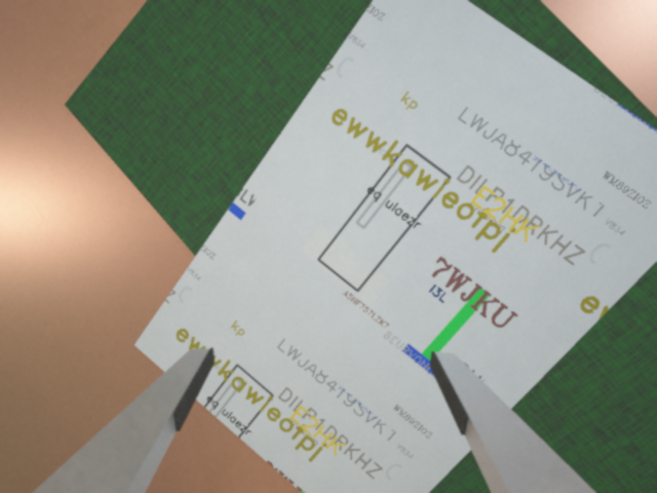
From where this photo was taken, how far away is the spot at pixel column 272, row 350? Round it.
=> 22 centimetres
which is nearer, the spot at pixel column 567, row 355 or the spot at pixel column 311, row 461
=> the spot at pixel column 567, row 355
How far back from the lens is the spot at pixel column 574, row 43? Round it.
=> 18 centimetres
how far is it the spot at pixel column 311, row 461 to the spot at pixel column 272, row 350
Round it.
=> 8 centimetres
